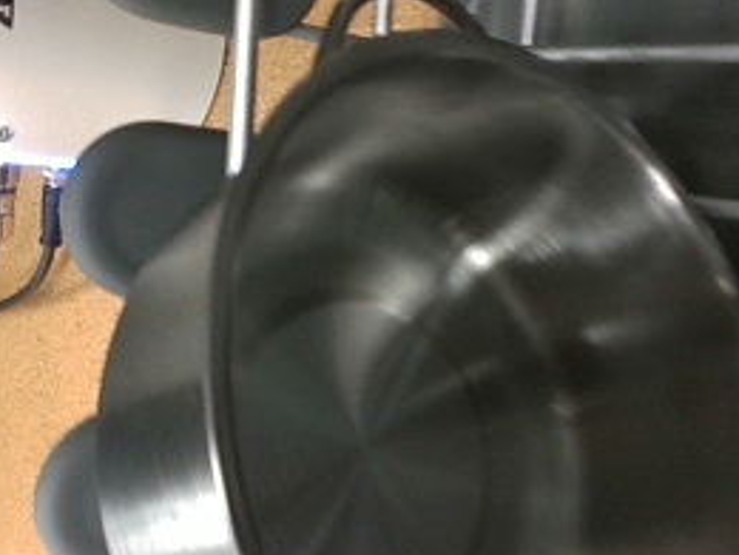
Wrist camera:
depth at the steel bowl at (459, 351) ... 7.5 inches
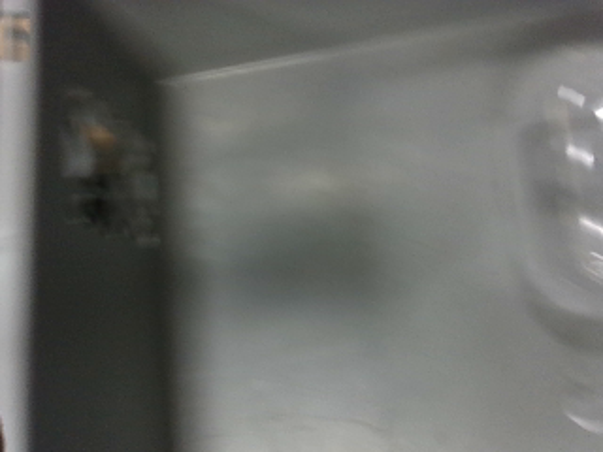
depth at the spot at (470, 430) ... 10.9 inches
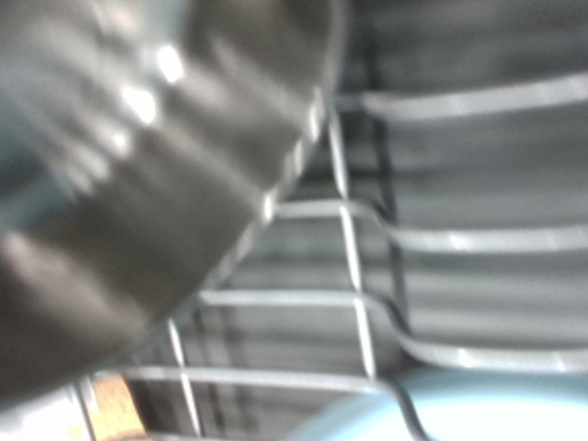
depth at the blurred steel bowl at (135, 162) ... 7.8 inches
